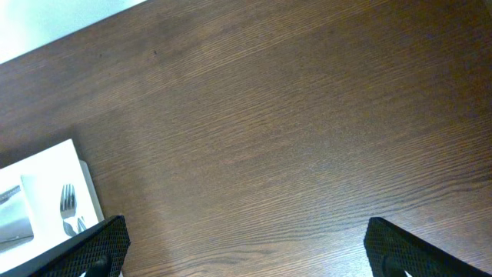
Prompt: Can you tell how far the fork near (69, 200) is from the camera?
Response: 36.0 cm

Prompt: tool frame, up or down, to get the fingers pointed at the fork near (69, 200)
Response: down

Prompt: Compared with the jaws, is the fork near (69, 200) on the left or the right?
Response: left

